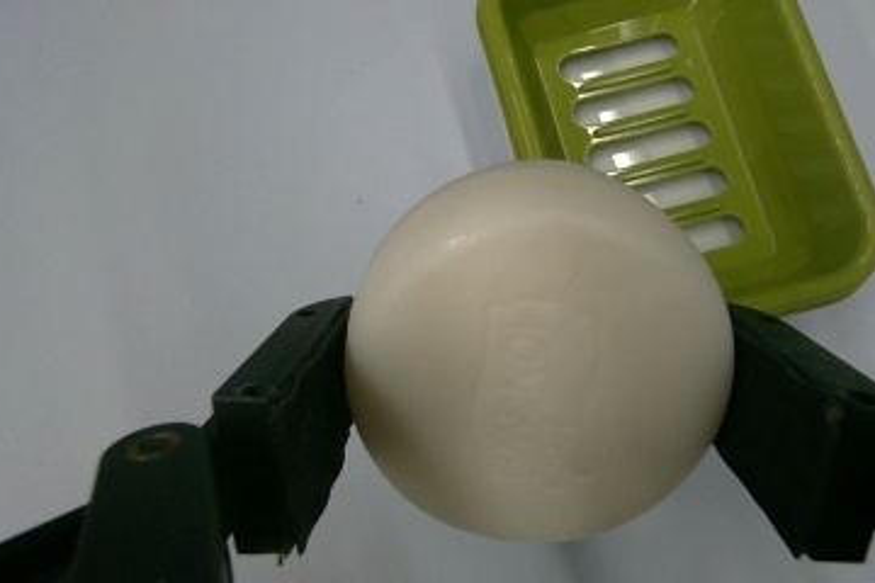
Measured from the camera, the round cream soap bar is 7.5 centimetres away.
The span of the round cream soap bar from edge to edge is 5.8 centimetres.
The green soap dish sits 18.2 centimetres from the camera.
